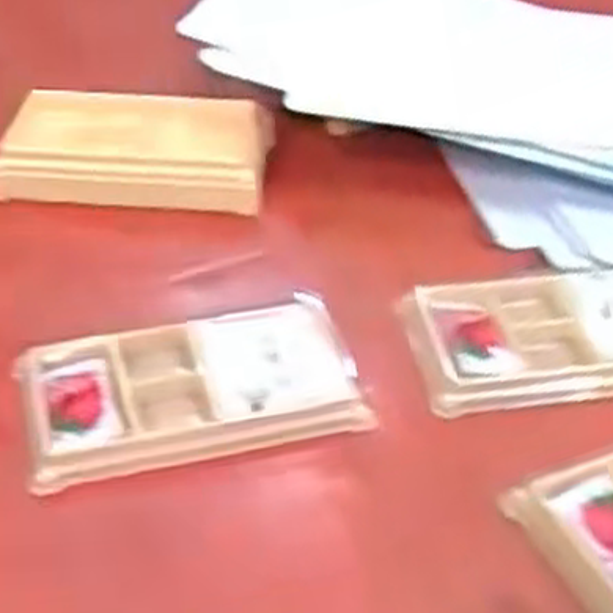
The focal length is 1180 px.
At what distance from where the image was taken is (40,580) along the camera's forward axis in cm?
43.6

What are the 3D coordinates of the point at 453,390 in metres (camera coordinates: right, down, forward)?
(0.063, 0.036, 0.503)

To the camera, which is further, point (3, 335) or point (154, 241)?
point (154, 241)

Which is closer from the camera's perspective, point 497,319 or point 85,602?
point 85,602

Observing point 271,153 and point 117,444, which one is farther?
point 271,153

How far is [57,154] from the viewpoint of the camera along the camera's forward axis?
63.3cm

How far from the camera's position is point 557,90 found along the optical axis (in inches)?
31.79

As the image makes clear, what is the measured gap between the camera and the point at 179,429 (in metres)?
0.478

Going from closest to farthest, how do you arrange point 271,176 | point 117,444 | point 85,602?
point 85,602 → point 117,444 → point 271,176

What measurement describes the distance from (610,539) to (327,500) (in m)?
0.109

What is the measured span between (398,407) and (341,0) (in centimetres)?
35.5

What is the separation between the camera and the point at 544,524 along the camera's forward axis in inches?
17.29

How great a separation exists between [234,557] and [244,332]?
0.395ft

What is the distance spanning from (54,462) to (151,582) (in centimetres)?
6.8

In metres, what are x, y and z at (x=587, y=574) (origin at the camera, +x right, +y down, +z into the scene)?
(0.100, 0.096, 0.422)

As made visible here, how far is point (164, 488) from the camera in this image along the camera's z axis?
1.529 feet

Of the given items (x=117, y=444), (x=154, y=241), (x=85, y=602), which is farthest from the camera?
(x=154, y=241)

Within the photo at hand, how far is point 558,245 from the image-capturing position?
1.996ft

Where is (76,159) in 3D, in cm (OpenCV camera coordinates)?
(-12.2, -7.8, 63.0)

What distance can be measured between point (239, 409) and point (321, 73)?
0.407 m

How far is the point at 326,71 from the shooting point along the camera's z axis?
831 millimetres

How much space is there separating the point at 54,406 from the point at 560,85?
46.7cm

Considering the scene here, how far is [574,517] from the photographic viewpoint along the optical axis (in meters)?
0.437
